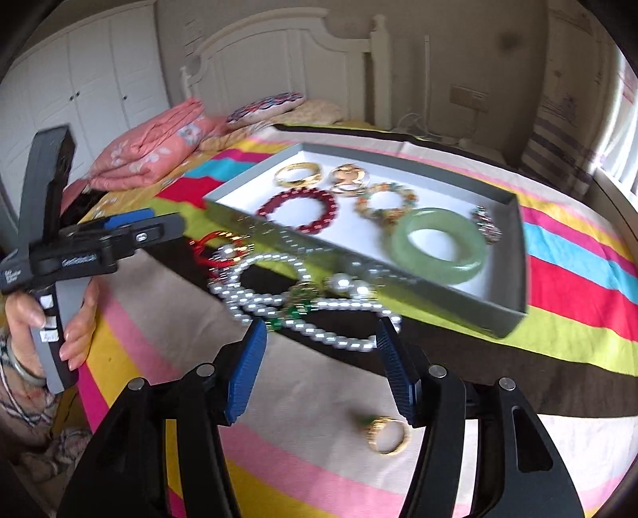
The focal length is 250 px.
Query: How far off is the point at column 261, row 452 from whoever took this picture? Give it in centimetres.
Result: 9.9cm
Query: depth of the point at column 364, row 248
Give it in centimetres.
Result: 19.6cm
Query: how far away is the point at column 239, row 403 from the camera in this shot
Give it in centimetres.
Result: 7.0cm
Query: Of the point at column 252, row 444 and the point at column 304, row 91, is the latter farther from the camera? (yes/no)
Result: yes
